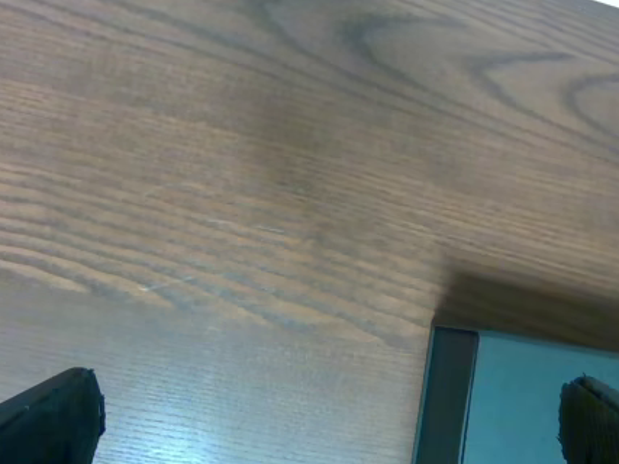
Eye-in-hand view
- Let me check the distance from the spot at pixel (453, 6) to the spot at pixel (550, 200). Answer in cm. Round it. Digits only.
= 19
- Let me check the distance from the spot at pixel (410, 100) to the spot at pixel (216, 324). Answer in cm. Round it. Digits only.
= 24
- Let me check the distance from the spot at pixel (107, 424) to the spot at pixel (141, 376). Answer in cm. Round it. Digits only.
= 4
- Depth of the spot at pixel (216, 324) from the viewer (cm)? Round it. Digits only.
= 35
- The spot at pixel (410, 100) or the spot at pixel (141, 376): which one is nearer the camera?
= spot at pixel (141, 376)
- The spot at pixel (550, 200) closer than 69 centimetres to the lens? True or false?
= true
